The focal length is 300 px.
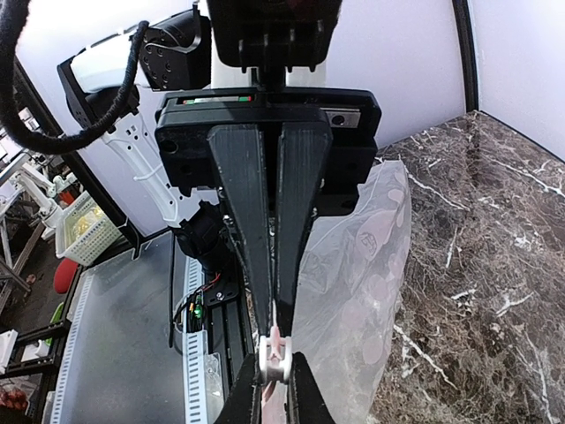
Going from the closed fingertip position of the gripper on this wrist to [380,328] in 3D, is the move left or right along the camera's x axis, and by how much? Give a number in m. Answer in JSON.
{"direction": "right", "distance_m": 0.144}

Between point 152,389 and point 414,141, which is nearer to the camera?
point 152,389

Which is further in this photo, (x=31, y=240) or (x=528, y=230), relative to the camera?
(x=31, y=240)

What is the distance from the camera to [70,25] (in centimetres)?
44.4

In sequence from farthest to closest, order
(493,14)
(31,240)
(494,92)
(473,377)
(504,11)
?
(31,240), (494,92), (493,14), (504,11), (473,377)

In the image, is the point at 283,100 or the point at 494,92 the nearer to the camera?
the point at 283,100

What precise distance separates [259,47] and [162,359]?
0.530 metres

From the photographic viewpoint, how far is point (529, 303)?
0.301 m

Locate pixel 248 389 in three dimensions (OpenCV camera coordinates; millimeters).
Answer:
(-7, 46, 69)

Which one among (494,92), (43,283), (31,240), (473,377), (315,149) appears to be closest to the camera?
(315,149)

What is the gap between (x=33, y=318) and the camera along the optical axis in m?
2.032

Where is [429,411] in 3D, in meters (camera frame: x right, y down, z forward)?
(0.184, 0.235, 0.272)

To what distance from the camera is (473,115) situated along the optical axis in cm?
65.1

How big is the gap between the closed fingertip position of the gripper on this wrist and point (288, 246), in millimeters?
42

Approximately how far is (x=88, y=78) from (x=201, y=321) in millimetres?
425

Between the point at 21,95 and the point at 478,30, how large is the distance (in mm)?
1088

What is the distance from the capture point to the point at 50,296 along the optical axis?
2175 millimetres

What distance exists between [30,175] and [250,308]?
109.9 cm

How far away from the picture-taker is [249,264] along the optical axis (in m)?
0.099

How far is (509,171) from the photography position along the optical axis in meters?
0.475

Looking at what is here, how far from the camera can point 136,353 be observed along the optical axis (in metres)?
0.494

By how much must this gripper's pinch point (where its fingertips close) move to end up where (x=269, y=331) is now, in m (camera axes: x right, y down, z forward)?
(-0.002, -0.014, -0.001)

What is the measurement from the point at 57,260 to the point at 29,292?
0.506 m

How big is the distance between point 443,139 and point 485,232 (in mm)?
303

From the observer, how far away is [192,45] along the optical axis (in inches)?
7.24

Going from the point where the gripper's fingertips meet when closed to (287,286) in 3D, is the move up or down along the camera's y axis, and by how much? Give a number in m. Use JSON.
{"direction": "up", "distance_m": 0.028}

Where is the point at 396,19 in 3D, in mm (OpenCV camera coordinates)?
(281, -441, 558)
